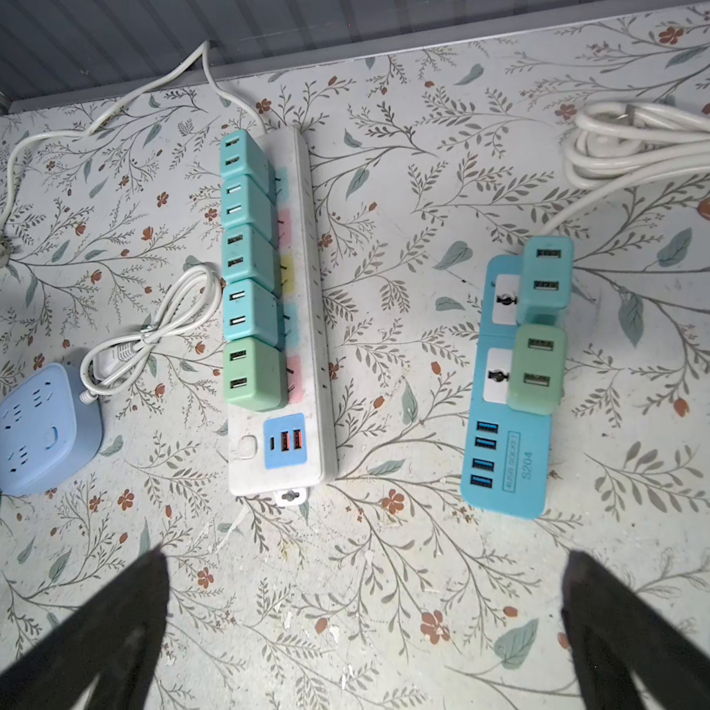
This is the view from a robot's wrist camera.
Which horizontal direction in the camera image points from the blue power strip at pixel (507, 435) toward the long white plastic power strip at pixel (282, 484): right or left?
left
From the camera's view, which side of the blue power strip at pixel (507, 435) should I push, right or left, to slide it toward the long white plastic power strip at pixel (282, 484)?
right
